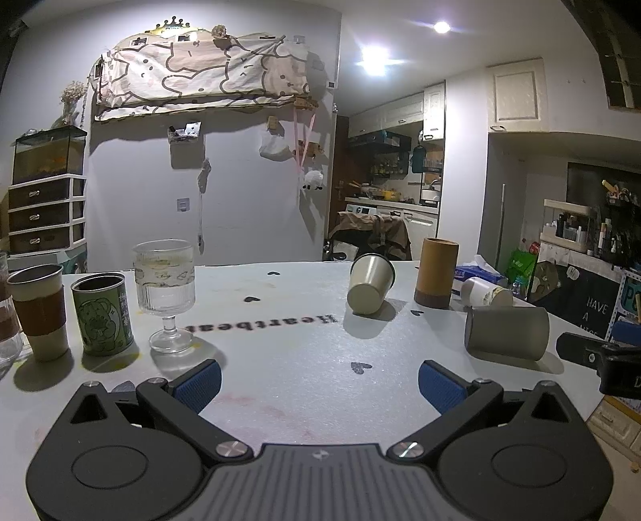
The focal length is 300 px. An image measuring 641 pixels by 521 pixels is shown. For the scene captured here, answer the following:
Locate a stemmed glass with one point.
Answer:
(165,295)

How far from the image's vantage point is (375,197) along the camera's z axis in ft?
9.703

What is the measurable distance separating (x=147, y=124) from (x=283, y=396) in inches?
48.41

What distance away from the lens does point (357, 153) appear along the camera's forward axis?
334.9 centimetres

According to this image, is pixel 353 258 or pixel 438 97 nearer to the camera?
pixel 353 258

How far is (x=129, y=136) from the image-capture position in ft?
3.018

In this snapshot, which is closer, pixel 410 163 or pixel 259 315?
pixel 259 315

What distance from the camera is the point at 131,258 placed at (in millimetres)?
1093

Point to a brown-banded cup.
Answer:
[40,311]

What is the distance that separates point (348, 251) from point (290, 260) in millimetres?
277

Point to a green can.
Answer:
(101, 314)

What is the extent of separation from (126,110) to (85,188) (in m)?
0.364

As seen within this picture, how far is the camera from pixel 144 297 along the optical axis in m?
0.285

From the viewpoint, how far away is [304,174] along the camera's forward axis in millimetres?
1243

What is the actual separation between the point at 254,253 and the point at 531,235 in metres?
1.867

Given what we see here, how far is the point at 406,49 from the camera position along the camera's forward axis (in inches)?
53.57

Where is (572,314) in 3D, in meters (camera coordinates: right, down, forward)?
(1.311, 0.113, 1.142)

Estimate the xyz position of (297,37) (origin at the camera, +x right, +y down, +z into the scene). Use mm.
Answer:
(-103, -1177, 1004)

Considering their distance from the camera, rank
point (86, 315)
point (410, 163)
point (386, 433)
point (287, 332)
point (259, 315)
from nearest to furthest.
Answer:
point (386, 433) → point (86, 315) → point (287, 332) → point (259, 315) → point (410, 163)

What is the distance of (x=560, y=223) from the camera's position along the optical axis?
1214 mm
